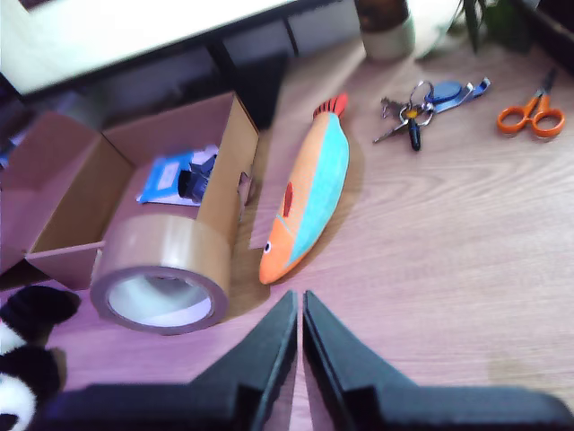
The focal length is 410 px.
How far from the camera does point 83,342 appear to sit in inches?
16.20

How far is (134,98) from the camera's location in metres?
0.74

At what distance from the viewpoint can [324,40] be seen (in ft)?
2.06

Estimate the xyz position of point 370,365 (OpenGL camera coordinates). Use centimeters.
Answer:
(1.6, -3.1, -8.5)

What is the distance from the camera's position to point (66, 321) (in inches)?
17.22

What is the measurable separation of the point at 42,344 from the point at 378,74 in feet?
1.62

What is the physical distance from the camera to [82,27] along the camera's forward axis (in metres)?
0.51

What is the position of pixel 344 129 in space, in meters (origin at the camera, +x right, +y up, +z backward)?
(0.061, 0.099, -0.472)

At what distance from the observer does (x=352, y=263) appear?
1.154 feet

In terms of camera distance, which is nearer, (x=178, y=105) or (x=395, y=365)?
(x=395, y=365)

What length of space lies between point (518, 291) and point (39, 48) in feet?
2.00

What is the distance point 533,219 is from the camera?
0.32 meters

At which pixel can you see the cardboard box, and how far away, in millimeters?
[229,171], 428 millimeters

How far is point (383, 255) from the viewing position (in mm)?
346

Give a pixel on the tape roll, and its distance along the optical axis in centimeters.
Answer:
(162, 274), 30.3 centimeters

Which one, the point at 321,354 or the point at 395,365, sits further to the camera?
the point at 395,365

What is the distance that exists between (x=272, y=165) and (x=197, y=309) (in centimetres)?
19.4

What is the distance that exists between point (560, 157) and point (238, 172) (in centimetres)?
30.1

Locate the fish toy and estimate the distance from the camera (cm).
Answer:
[305,192], 35.3 cm

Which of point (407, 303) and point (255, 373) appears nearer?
point (255, 373)
